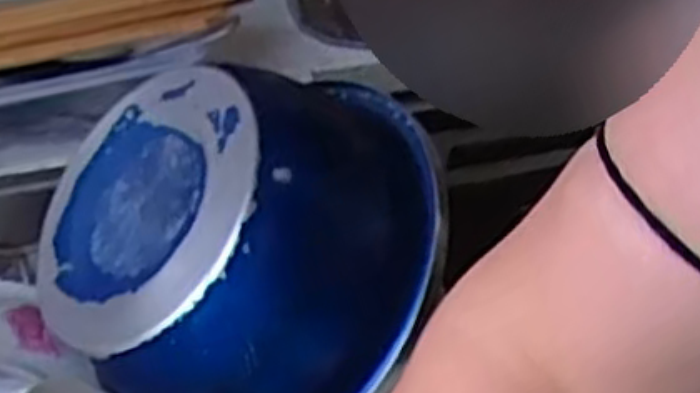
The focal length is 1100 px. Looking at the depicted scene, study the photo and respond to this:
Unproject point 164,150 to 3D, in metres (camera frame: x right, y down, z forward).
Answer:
(-0.092, -0.022, 0.549)

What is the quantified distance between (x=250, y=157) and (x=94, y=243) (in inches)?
4.16

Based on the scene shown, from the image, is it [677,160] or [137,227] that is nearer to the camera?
[677,160]

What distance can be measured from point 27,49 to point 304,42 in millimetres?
229

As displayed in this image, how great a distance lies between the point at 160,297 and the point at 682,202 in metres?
0.28

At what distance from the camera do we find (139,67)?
67.9 centimetres

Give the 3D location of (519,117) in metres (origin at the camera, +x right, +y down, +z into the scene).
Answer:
(0.136, -0.063, 0.889)

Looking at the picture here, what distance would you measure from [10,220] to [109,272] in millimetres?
163

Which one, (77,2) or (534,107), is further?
(534,107)

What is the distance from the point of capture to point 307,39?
2.717 ft

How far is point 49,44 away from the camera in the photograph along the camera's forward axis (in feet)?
2.19

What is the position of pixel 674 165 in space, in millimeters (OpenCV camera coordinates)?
(85, -8, 288)

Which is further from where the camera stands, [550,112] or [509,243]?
[550,112]

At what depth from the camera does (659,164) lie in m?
0.29

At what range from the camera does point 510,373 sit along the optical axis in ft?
1.09

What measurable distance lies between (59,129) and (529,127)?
1.277 feet

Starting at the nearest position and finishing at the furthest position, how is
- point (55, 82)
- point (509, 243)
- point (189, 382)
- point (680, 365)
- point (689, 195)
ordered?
1. point (689, 195)
2. point (680, 365)
3. point (509, 243)
4. point (189, 382)
5. point (55, 82)

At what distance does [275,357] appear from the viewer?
0.52 meters

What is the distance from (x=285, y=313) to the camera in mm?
520

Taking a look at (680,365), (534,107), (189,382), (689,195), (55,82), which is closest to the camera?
(689,195)

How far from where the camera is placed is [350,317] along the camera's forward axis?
0.55 m

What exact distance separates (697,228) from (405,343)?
0.25 metres

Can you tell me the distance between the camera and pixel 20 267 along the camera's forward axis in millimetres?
675
